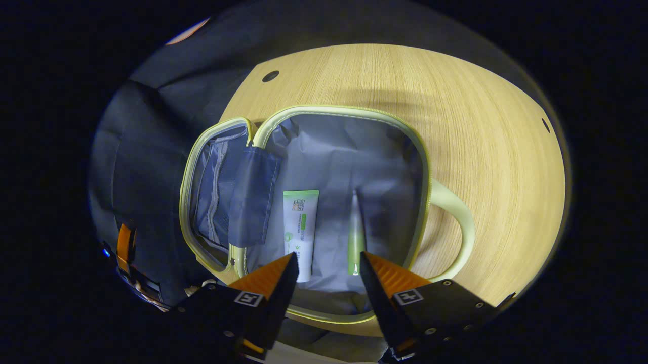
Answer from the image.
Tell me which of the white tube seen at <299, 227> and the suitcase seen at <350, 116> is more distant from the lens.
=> The white tube
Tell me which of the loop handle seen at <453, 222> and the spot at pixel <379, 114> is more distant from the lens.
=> The loop handle seen at <453, 222>
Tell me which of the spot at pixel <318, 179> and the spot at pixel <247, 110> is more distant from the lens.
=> The spot at pixel <247, 110>
